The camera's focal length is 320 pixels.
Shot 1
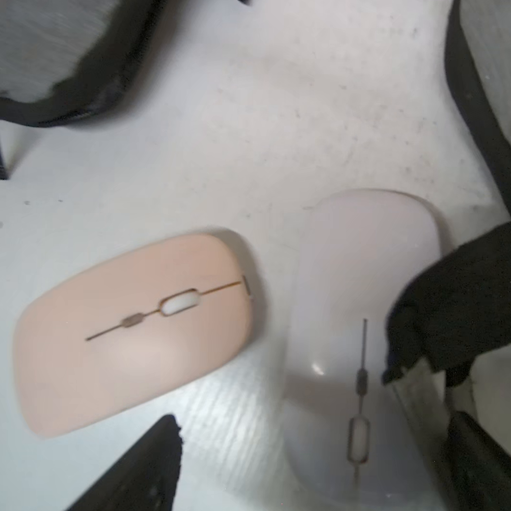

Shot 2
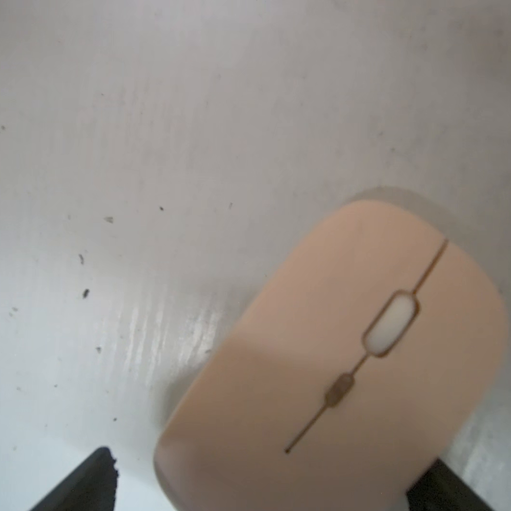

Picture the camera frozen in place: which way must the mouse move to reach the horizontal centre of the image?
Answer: left
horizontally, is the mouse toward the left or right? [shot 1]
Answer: left
